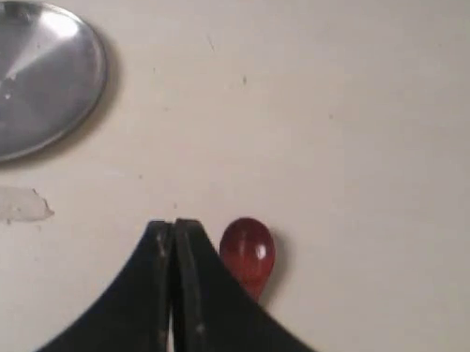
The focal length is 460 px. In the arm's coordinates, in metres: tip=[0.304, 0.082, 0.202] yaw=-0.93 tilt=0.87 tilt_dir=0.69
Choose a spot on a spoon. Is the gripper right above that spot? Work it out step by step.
Spoon: pixel (247, 247)
Going straight down, the gripper lands at: (188, 338)
Gap right in the picture ≈ 0.042 m
Gap up in the picture ≈ 0.057 m
Picture right, in the arm's axes = (cos(yaw), sin(yaw)) = (cos(-0.93), sin(-0.93)) = (0.598, -0.802)
Picture up, in the arm's axes = (-sin(yaw), cos(yaw)) = (0.802, 0.598)
Move = gap right · picture right + gap up · picture up = 0.042 · (0.598, -0.802) + 0.057 · (0.802, 0.598) = (0.071, 0.000) m
Target = tip + move = (0.304, 0.082) + (0.071, 0.000) = (0.375, 0.082) m
Distance to move = √(0.071² + 0.000²) = 0.071 m
Lined up (within 0.02 m)? 0.071 ≥ 0.02, so no
